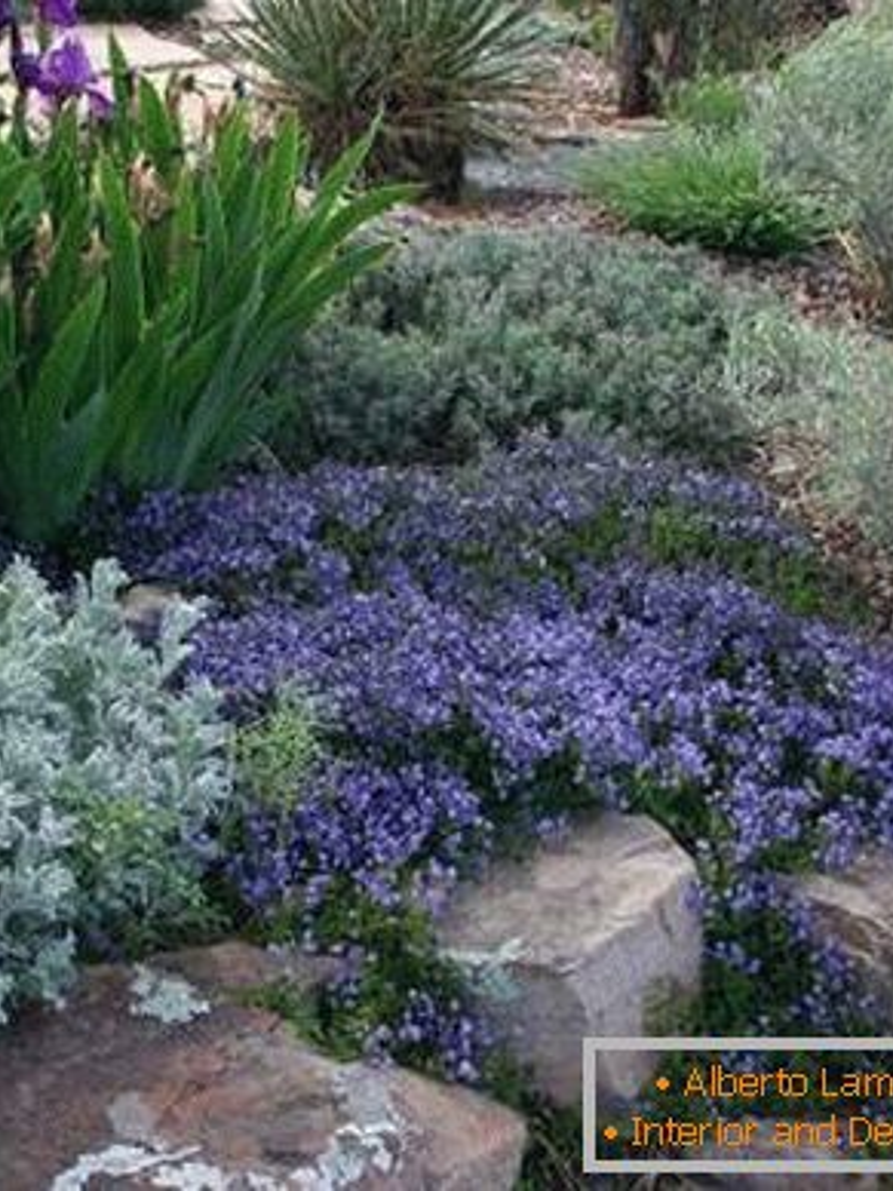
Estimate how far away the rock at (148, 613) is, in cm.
375.4
